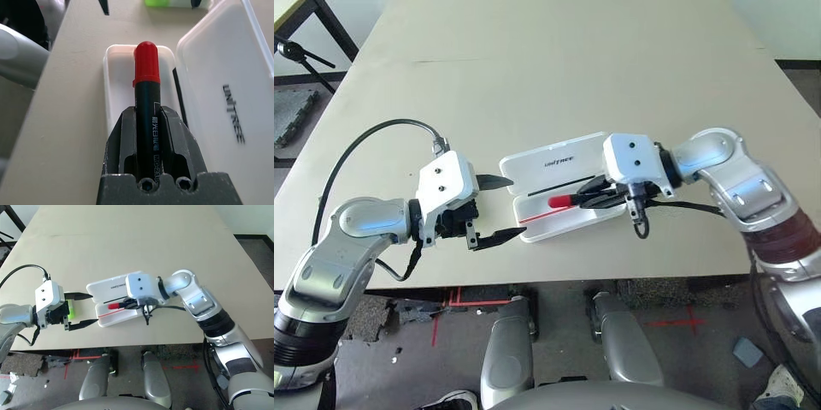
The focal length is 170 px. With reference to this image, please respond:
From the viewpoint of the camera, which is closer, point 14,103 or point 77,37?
point 77,37

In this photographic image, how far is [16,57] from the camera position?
0.31 meters

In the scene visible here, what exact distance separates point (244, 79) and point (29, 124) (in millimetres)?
196

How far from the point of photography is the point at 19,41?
1.048 ft

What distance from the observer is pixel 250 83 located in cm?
12.7

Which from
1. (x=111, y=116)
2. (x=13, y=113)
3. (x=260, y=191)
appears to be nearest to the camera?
(x=260, y=191)

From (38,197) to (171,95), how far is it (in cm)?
16.8

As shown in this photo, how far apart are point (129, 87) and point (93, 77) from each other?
4.2 cm

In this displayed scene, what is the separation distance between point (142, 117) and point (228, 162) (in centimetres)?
9.0

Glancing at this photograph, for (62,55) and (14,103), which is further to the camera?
(14,103)

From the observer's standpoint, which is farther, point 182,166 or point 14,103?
point 14,103

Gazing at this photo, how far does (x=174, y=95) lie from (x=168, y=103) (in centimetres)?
1.3

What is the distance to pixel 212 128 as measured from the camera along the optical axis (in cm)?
15.8

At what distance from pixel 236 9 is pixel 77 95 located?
16.6 cm

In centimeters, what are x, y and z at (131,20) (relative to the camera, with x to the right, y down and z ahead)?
(-0.3, -11.1, 22.9)

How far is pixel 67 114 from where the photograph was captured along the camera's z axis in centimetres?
17.5

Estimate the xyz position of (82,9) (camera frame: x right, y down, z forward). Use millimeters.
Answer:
(-67, -121, 217)

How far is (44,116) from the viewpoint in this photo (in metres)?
0.17

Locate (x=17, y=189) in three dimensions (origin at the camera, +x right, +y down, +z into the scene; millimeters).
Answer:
(-102, 77, 146)

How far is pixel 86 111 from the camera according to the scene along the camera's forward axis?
0.18m

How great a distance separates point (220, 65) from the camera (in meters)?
0.15

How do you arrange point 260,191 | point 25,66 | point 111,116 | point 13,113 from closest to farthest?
1. point 260,191
2. point 111,116
3. point 25,66
4. point 13,113

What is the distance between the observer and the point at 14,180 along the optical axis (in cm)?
14.8
